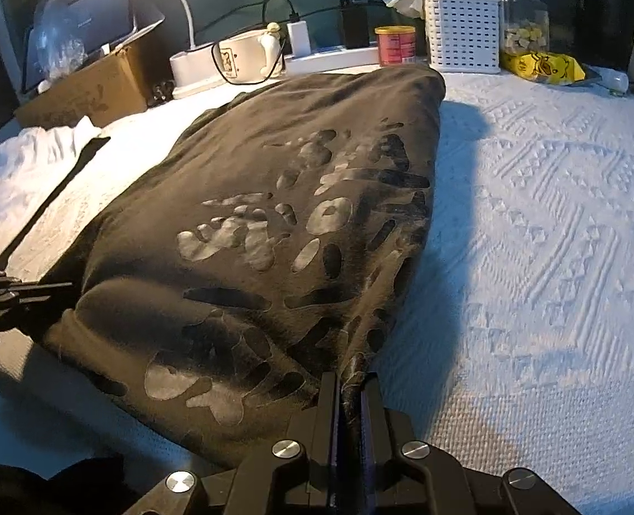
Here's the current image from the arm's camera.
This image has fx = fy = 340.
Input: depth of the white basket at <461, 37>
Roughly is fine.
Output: Close to 36 cm.
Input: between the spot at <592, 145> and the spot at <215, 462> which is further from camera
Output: Farther: the spot at <592, 145>
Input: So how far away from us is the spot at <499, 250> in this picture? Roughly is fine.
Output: About 16 cm from the camera.
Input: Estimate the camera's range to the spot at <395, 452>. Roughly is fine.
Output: Looks like 7 cm.
